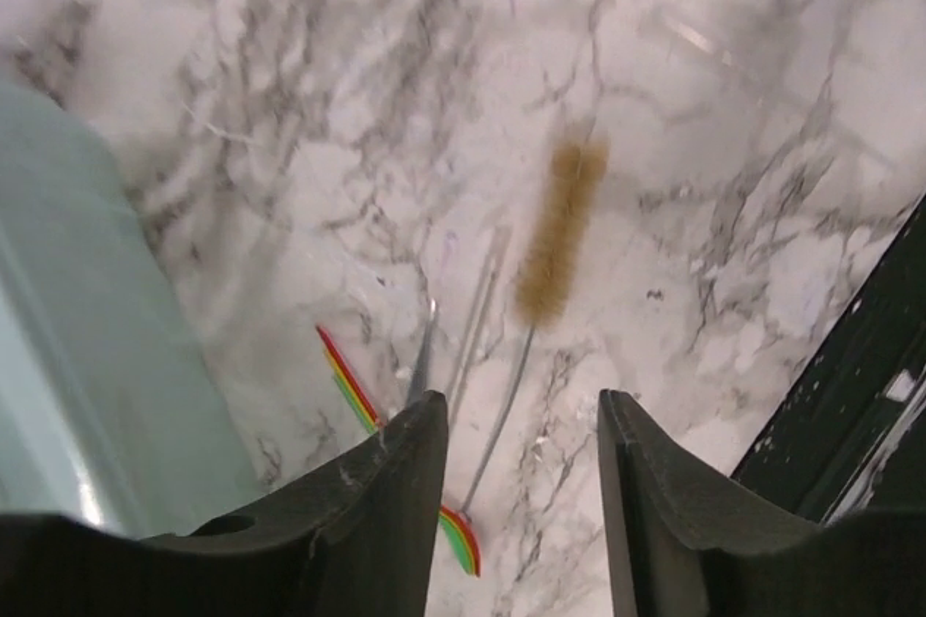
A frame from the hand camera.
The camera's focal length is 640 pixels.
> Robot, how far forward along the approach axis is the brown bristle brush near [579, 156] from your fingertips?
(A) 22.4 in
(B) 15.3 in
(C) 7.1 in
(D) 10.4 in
(C)
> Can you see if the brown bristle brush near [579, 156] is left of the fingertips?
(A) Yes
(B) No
(B)
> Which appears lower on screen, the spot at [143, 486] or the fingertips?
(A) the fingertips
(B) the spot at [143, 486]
(B)
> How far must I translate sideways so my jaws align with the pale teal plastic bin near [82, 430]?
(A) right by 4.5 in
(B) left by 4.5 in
(B)
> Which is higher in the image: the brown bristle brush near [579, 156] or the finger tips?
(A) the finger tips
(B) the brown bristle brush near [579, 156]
(B)
